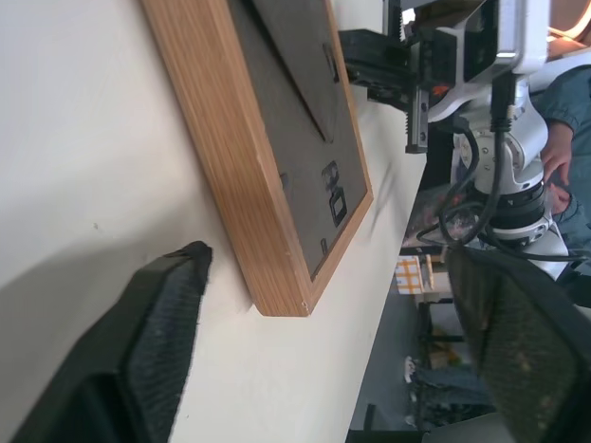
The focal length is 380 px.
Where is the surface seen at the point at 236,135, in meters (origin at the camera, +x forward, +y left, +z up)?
(0.116, 0.018, 0.027)

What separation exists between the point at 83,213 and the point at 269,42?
8.4 centimetres

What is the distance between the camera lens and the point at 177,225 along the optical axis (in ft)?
0.387

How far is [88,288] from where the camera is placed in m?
0.090

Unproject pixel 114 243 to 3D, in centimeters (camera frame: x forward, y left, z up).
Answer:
(9.7, 4.7, -0.6)

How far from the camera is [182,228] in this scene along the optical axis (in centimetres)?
11.9

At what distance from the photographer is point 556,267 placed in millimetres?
384

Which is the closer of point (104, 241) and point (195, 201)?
point (104, 241)

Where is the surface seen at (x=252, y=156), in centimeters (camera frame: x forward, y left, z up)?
(11.7, 1.3, 2.1)

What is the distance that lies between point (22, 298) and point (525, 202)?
38.3 centimetres

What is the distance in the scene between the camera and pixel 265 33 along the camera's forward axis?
127 millimetres

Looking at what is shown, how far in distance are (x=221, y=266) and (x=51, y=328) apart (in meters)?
0.062

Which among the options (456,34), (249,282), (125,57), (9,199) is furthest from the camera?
(456,34)

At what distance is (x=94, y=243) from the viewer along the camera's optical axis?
0.304 feet

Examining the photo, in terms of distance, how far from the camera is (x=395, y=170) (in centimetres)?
43.3

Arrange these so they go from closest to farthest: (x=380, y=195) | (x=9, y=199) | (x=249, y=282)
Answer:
(x=9, y=199) < (x=249, y=282) < (x=380, y=195)

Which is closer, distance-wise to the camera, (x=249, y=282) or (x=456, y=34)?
(x=249, y=282)

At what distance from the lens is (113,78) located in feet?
0.336

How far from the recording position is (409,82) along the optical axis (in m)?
0.244

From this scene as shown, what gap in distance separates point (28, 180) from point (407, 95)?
0.745 feet

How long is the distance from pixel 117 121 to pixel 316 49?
0.106m

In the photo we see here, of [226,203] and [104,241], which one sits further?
[226,203]

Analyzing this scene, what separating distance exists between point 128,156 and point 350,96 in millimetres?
150
